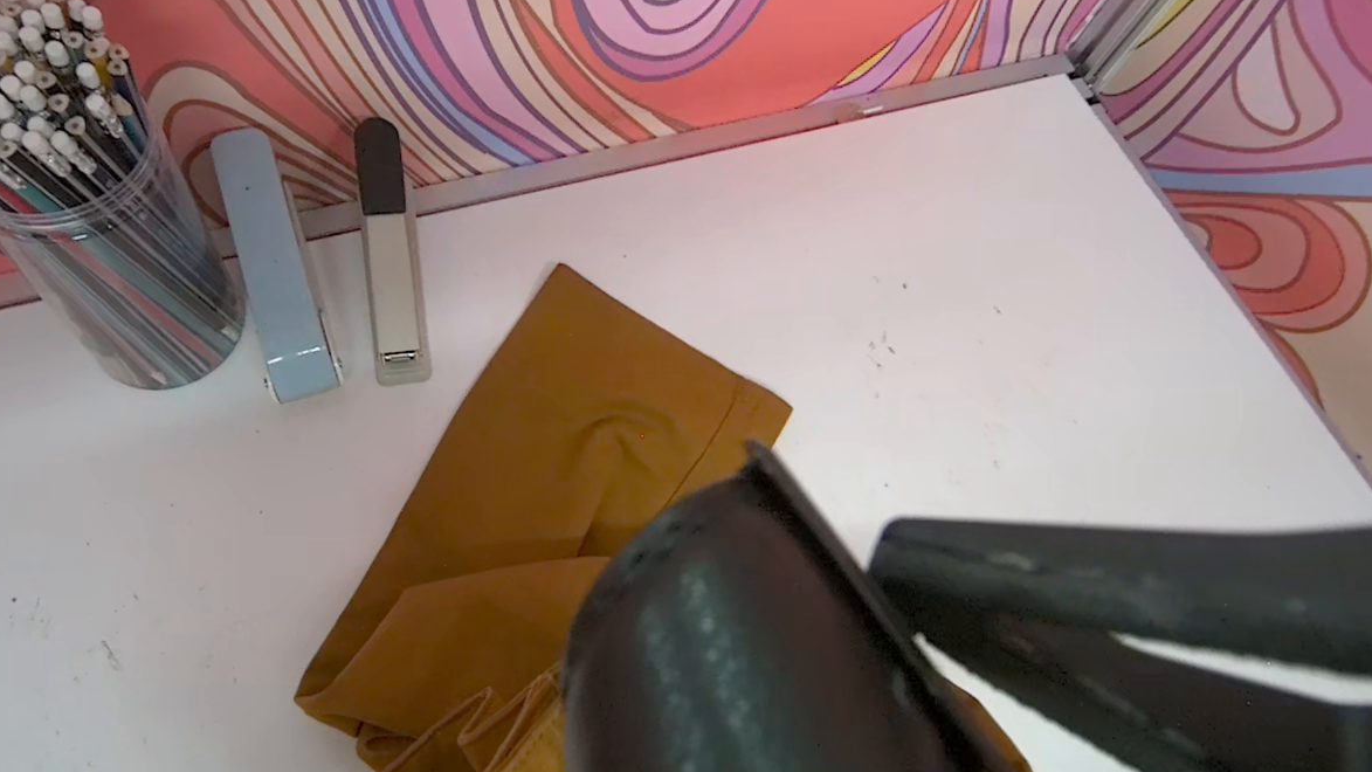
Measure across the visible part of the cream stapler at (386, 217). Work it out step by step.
Physical span ≈ 15.6 cm
Edges: (376, 118), (404, 383)
Span in the image = √((404 − 376)² + (383 − 118)²) = 266 px
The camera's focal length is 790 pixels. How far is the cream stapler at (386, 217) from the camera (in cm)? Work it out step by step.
Distance = focal length × physical span ÷ span in the image = 790 × 15.6 ÷ 266 = 46.3 cm
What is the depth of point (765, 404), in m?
0.52
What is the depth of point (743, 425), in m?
0.51
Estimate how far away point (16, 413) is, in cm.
44.3
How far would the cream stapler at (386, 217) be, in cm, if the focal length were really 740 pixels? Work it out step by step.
Distance = focal length × physical span ÷ span in the image = 740 × 15.6 ÷ 266 = 43.4 cm
